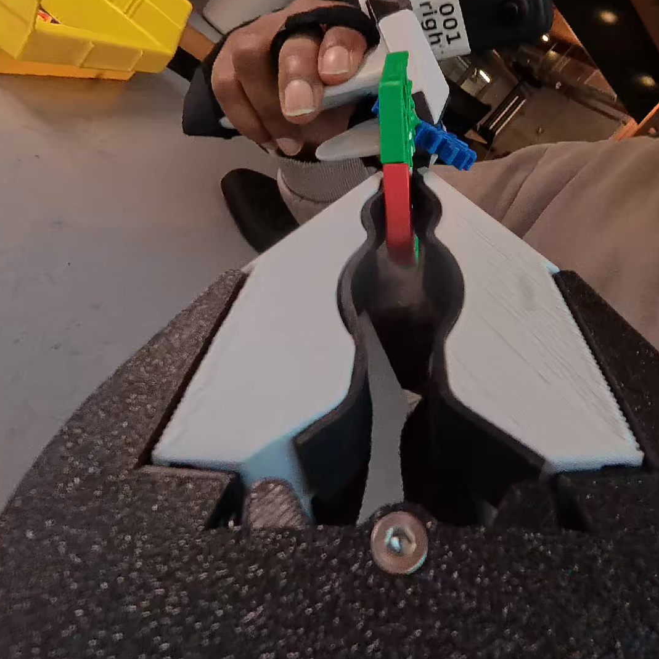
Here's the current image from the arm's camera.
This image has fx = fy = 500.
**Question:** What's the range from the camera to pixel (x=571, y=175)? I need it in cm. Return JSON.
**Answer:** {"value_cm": 39.4}

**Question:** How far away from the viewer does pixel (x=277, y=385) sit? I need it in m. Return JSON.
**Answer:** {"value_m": 0.079}

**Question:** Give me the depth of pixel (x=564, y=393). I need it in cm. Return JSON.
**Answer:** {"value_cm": 7.2}

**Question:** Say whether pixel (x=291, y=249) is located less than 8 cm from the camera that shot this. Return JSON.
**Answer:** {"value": false}

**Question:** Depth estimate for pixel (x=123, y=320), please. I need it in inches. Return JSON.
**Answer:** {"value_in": 10.9}

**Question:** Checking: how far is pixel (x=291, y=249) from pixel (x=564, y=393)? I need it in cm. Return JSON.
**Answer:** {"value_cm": 5.8}

